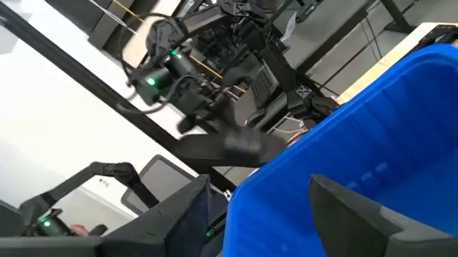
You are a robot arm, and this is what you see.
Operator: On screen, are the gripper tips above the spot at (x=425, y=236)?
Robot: yes
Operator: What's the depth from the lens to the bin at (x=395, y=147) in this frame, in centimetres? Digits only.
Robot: 45.6
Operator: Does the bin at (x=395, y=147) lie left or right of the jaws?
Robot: right
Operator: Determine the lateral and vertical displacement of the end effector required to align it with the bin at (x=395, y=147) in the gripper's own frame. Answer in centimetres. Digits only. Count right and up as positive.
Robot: [27.1, -11.5]
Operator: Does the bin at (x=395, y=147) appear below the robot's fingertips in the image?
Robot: no
